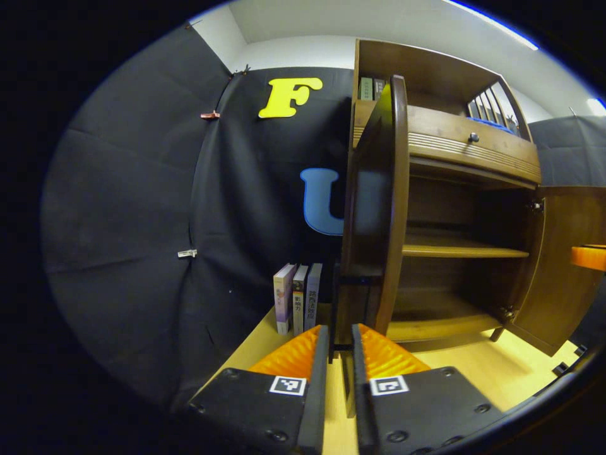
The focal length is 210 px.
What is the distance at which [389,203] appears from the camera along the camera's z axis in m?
0.123

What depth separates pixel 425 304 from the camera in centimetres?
61.7

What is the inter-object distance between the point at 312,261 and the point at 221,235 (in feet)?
1.458

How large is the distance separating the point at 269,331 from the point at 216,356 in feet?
2.108

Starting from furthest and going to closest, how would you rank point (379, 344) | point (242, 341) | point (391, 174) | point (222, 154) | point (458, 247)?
point (242, 341)
point (222, 154)
point (458, 247)
point (391, 174)
point (379, 344)

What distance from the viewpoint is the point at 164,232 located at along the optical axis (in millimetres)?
676

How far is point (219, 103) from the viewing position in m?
0.806

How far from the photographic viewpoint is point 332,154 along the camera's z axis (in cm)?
80.9

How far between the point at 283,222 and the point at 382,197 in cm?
74.9

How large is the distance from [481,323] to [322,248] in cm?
72.1

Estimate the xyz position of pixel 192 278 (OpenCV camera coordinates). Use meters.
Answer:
(-0.546, 0.268, 0.846)

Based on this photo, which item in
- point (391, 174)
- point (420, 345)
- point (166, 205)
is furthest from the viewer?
point (166, 205)

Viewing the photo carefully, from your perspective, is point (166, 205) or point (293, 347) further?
point (166, 205)

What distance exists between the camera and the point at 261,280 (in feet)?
3.025

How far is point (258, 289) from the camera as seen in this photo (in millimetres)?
927

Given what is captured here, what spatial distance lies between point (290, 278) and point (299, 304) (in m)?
0.099

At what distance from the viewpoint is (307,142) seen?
825mm

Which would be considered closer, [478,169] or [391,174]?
[391,174]

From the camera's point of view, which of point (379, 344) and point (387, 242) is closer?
point (379, 344)

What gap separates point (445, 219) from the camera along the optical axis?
67.1 cm

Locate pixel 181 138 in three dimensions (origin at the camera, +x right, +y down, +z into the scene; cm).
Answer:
(-53.9, -42.1, 66.7)

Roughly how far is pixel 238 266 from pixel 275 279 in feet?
1.331

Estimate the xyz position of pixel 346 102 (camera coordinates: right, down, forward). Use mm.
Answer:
(174, -678, 777)
